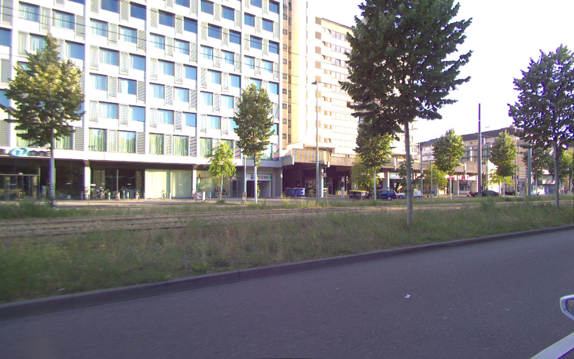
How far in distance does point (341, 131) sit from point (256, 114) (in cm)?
4833

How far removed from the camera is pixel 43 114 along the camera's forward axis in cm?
1378

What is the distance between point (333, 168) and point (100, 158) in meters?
36.4

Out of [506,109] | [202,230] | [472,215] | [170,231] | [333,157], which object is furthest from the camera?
[333,157]

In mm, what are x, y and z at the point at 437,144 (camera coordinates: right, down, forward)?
(14205, -3463, 28234)

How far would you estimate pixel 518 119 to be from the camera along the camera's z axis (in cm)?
1392

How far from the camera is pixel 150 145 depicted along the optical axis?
34323mm

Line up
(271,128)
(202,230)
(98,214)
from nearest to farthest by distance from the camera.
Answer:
1. (202,230)
2. (98,214)
3. (271,128)

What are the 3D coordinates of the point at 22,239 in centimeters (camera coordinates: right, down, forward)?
(-543, 114, 599)

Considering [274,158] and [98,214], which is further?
[274,158]

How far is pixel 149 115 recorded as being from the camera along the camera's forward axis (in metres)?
34.0

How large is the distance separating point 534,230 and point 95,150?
3615cm

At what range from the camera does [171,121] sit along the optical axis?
116ft

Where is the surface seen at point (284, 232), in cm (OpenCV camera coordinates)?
(-12, 124, 759)

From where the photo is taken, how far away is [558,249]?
671 centimetres

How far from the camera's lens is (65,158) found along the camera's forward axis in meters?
31.8

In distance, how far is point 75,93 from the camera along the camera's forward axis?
13.5 metres

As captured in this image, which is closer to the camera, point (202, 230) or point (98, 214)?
point (202, 230)

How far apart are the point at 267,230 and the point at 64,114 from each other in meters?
11.9

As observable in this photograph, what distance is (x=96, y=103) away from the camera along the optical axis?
103 ft

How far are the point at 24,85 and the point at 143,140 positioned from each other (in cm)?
2150

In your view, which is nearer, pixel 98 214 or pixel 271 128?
pixel 98 214

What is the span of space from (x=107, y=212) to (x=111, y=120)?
23662 mm
